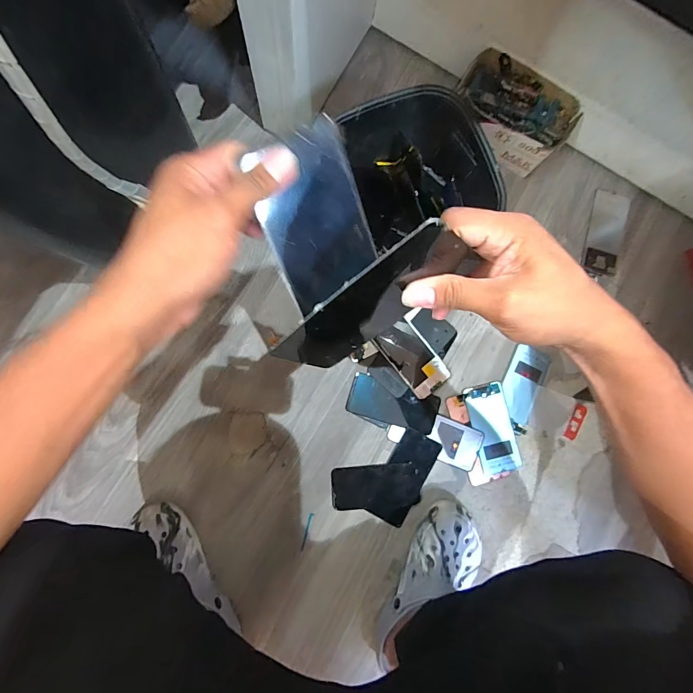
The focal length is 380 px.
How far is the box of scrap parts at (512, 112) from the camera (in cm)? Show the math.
Opposite edges: (460, 80), (562, 145)
True size ≈ 21.1 cm
Apparent size = √((562 − 460)² + (145 − 80)²) = 121 px
Distance = focal length × true size ÷ apparent size = 380 × 21.1 ÷ 121 = 66.3 cm
